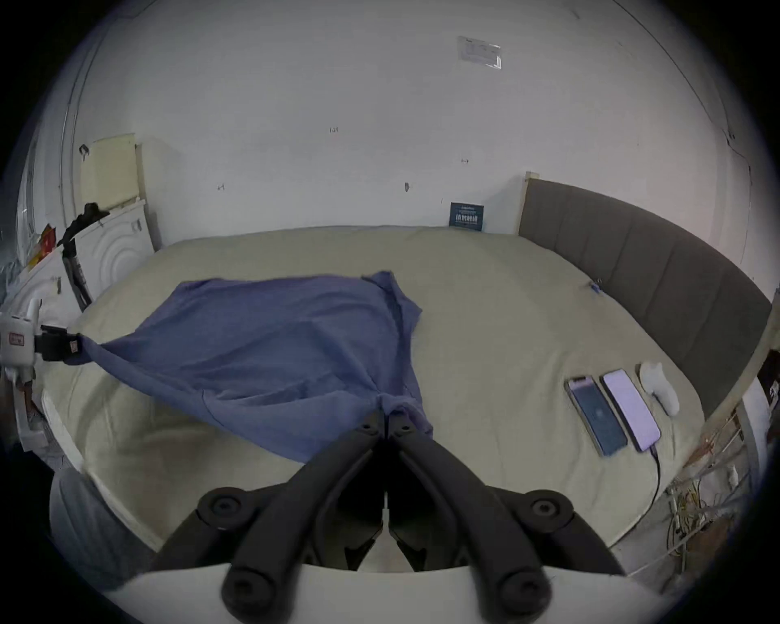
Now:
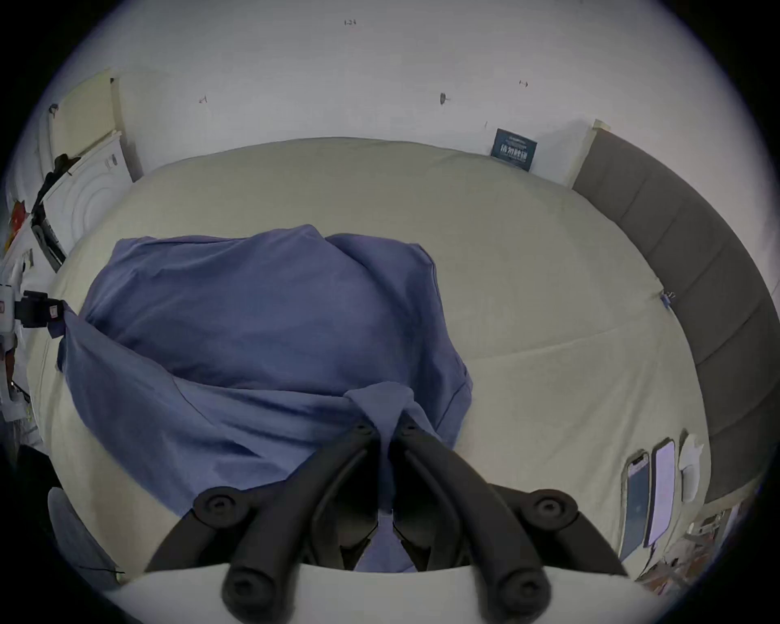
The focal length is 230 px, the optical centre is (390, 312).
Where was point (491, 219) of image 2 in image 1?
[442, 268]
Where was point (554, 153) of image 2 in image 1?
[500, 210]
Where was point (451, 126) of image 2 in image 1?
[416, 208]
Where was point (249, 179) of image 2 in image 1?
[278, 256]
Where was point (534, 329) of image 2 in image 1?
[467, 315]
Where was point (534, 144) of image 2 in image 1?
[481, 207]
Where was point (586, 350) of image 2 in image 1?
[508, 322]
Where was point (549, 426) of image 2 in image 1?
[482, 355]
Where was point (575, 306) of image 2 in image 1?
[499, 303]
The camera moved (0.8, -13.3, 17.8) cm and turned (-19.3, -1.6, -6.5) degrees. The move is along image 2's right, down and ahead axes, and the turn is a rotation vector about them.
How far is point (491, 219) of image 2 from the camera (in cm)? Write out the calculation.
Match in image 1: (442, 268)
Lens distortion: too large to triangulate
Estimated depth ≈ 34.0 cm
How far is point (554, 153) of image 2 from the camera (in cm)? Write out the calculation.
Match in image 1: (500, 210)
Lens distortion: too large to triangulate
Estimated depth ≈ 62.1 cm
